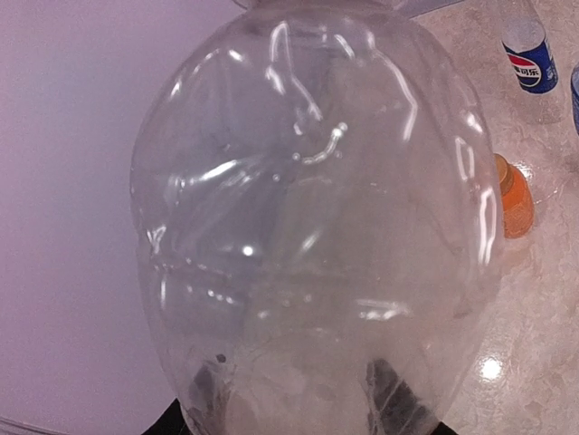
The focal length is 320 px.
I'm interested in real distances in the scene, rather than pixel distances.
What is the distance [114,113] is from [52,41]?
204 millimetres

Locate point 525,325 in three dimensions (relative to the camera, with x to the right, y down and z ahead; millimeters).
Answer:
(259, 118, 272)

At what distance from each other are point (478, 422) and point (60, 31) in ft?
2.900

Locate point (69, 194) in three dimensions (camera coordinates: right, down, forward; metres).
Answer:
(-0.389, -0.042, 0.469)

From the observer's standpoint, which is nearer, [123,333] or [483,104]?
[483,104]

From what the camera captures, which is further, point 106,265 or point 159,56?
point 159,56

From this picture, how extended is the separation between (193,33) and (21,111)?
1.291 ft

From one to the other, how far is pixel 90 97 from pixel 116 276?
33.7 cm

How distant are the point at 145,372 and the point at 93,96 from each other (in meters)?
0.548

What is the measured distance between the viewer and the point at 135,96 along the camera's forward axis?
53.5 centimetres

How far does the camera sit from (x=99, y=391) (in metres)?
0.493

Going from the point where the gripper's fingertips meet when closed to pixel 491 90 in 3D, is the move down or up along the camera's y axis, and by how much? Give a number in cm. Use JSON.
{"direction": "up", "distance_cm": 25.2}

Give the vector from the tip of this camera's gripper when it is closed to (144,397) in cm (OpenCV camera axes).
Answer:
(-30.9, 32.5, 45.7)

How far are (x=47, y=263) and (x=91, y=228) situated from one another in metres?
0.106

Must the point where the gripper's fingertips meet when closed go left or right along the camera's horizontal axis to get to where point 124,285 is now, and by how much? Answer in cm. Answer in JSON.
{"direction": "left", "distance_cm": 31.3}

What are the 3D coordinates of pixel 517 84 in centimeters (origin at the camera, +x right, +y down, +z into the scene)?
(34.7, -20.3, 37.2)

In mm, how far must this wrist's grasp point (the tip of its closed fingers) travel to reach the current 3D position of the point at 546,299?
330

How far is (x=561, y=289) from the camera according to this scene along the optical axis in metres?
0.254

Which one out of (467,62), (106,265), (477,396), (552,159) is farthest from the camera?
(106,265)

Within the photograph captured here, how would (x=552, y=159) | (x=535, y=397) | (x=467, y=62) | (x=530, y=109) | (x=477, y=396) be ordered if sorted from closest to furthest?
(x=535, y=397), (x=477, y=396), (x=552, y=159), (x=530, y=109), (x=467, y=62)

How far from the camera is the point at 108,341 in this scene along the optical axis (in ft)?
1.678

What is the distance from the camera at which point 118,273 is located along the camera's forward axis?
52.9cm

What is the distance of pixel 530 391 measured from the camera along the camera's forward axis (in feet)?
0.775

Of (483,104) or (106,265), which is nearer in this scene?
(483,104)

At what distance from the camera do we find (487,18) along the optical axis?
1.473ft

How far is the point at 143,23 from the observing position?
525mm

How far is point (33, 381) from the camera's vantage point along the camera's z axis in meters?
0.406
